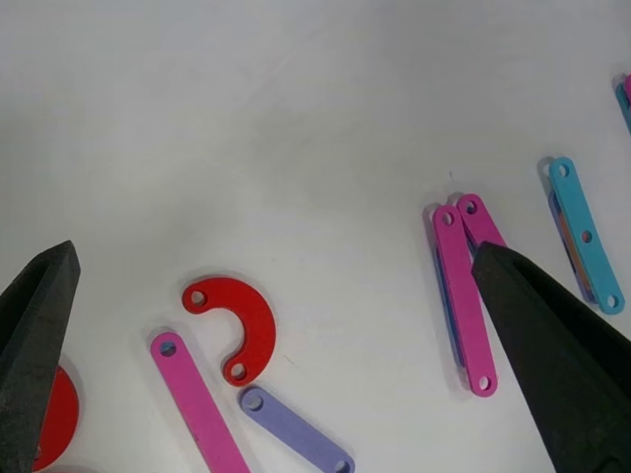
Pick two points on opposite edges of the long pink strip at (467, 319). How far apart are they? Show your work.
True size ≈ 13.1 cm
Edges: (443, 205), (484, 397)
Size in the image = √((484 − 443)² + (397 − 205)²) = 196 px
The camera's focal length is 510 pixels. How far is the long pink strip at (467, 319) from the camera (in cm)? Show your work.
Depth = focal length × true size ÷ size in the image = 510 × 13.1 ÷ 196 = 34.1 cm
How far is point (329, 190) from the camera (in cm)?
33.2
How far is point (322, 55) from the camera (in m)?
0.337
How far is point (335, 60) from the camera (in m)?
0.339
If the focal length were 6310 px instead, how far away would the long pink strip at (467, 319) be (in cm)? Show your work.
Depth = focal length × true size ÷ size in the image = 6310 × 13.1 ÷ 196 = 421.7 cm
